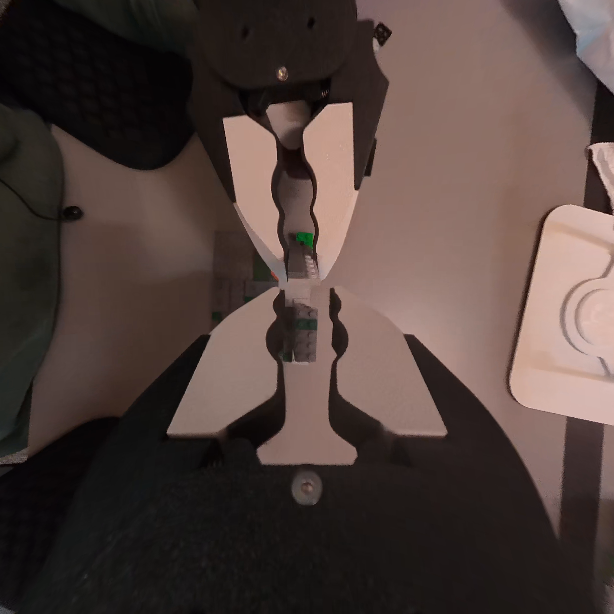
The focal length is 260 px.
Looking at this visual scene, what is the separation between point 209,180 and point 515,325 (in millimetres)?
361

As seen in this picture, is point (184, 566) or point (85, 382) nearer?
point (184, 566)

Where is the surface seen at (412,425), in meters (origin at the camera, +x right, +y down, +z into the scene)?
(0.027, 0.030, 0.065)

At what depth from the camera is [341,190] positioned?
0.461 feet

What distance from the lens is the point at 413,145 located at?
273 millimetres

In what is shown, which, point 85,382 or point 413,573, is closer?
point 413,573

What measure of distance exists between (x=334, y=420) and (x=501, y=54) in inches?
16.42

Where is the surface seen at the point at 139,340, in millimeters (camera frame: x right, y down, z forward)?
(-167, 34, 257)

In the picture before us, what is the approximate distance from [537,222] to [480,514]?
0.351 m

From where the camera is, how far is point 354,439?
75 millimetres

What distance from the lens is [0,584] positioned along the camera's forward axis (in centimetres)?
23.1

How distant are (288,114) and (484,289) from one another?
0.260 metres

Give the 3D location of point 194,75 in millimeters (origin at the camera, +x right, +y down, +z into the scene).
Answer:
(-55, -114, 127)

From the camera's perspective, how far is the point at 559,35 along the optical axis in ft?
0.923

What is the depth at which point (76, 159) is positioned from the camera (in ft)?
0.817

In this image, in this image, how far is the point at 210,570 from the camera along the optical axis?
0.040 metres

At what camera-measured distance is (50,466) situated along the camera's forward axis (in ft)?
0.764

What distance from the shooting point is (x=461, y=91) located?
27.5 cm

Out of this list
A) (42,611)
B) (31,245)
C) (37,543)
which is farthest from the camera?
(37,543)

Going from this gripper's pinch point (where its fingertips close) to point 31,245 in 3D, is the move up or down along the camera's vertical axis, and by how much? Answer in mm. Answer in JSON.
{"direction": "up", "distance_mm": 41}

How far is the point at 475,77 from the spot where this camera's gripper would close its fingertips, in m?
0.325

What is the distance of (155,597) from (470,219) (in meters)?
0.341

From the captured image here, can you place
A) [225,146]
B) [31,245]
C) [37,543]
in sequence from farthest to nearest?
[37,543] → [31,245] → [225,146]

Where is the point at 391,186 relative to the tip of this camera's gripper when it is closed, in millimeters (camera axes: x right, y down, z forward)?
(89, -118, 128)

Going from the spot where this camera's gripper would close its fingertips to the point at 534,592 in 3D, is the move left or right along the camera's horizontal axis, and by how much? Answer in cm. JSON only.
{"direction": "right", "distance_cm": 3.4}

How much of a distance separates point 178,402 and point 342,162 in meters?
0.133

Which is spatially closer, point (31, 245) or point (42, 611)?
point (42, 611)
